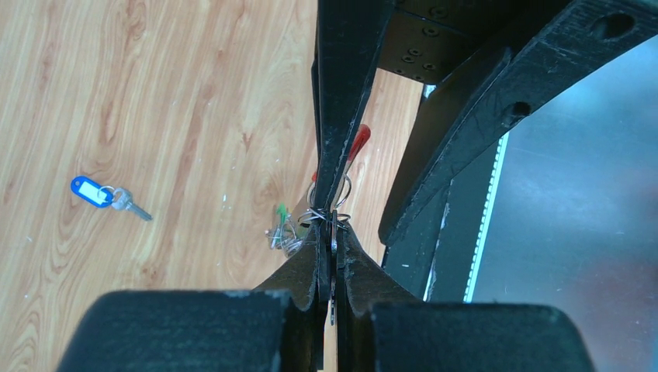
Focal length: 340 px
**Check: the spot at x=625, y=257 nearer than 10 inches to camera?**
No.

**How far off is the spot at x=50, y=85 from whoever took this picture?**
Its depth is about 15.0 inches.

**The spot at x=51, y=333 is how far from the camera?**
Maybe 14.9 inches.

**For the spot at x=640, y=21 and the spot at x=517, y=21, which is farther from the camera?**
The spot at x=517, y=21 is deeper.

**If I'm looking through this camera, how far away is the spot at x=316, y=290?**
Approximately 3.1 inches.

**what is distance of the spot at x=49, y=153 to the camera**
Maybe 15.0 inches.

